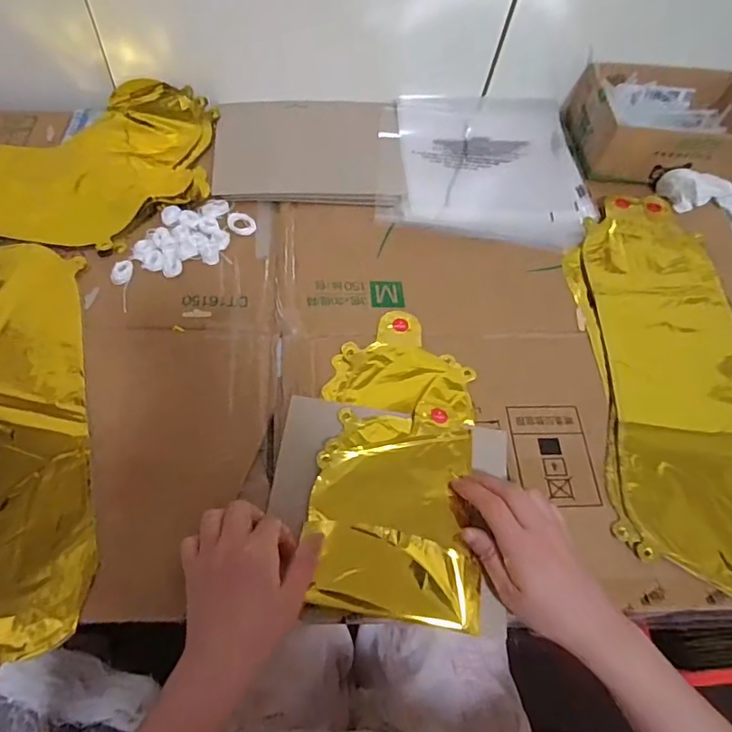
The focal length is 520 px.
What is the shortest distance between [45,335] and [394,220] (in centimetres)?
37.1

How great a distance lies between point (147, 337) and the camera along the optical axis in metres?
0.472

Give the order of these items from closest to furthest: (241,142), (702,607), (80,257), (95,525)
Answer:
1. (95,525)
2. (702,607)
3. (80,257)
4. (241,142)

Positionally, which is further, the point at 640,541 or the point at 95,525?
the point at 640,541

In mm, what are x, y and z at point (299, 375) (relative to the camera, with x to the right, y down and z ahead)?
(-64, 10, 473)

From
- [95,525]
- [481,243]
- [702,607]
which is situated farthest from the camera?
[481,243]

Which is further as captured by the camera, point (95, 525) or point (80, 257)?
point (80, 257)

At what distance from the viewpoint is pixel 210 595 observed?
1.130 feet

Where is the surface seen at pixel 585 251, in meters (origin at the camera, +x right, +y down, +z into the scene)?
(0.231, -0.123, 0.584)

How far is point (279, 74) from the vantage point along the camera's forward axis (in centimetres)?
64.0

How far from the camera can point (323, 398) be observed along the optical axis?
1.523ft

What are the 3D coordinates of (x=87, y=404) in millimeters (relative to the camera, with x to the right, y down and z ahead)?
(-245, 33, 432)

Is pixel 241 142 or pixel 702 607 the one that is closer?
pixel 702 607

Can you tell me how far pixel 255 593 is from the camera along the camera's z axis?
334 millimetres

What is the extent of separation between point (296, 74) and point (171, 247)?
298 millimetres

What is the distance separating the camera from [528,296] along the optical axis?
0.555 meters

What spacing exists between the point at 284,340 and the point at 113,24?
415 millimetres

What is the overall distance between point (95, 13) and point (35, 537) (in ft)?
1.794

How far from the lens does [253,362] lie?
47.5 cm

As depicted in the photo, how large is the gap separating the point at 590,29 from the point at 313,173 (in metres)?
0.363

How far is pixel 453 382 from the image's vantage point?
1.595 feet

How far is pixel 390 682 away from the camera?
487 mm

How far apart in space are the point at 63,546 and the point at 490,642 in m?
0.377
